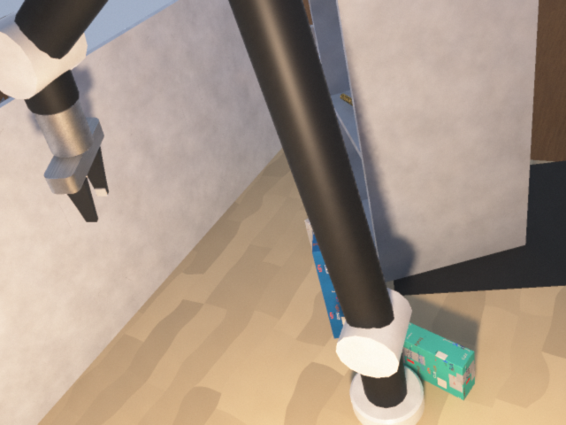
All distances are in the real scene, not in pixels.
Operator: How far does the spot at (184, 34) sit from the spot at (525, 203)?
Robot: Approximately 30.3 inches
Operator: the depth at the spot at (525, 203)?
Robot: Approximately 38.4 inches
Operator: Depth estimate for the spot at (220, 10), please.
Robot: Approximately 48.7 inches
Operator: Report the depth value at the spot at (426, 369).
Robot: Approximately 32.6 inches
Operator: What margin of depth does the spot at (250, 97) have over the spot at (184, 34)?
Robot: Approximately 9.6 inches
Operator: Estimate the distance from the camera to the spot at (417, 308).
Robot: Approximately 38.1 inches
